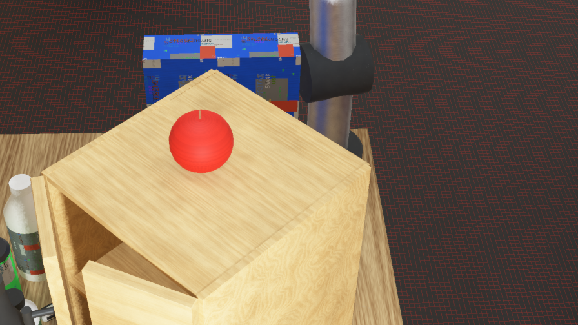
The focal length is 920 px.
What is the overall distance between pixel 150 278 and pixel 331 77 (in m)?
0.43

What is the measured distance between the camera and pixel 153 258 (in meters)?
0.90

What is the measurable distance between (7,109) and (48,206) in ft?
6.51

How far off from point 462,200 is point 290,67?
1473 millimetres

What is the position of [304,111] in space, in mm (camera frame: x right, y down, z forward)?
(47, -157, 2867)

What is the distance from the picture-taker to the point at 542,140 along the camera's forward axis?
280.2 centimetres

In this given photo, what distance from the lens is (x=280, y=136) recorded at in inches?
40.94

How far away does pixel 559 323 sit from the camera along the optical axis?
230.1cm

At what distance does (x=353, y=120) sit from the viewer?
2.85 meters

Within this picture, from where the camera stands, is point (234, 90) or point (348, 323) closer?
point (234, 90)

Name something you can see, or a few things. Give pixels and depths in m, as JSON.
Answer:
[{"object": "bottle", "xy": [24, 229], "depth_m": 1.255}]

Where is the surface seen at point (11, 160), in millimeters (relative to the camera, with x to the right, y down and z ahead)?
(-455, -4, 1514)

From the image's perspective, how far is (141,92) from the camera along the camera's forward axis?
291.3 centimetres

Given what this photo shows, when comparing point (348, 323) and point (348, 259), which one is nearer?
point (348, 259)

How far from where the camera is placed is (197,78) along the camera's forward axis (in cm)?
111.0

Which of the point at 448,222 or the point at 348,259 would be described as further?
the point at 448,222

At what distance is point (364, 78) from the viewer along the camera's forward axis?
4.514 ft

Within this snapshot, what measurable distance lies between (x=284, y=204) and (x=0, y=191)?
67.3cm
